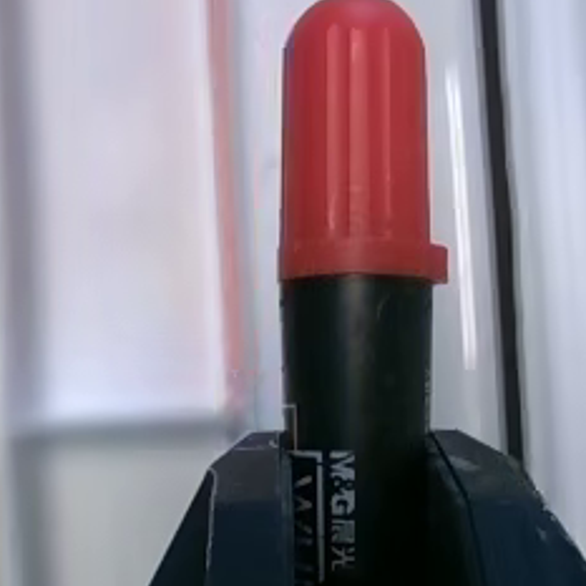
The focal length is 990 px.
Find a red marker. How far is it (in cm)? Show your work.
Position in the image: (358, 260)
Edge pixels: (287, 433), (426, 433)
Size in the image = 426 - 287 = 139 px
Real size ≈ 1.7 cm
Depth = focal length * real size / size in the image = 990 * 1.7 / 139 = 12.1 cm
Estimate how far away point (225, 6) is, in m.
0.175
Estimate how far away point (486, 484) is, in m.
0.106
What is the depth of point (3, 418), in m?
0.168
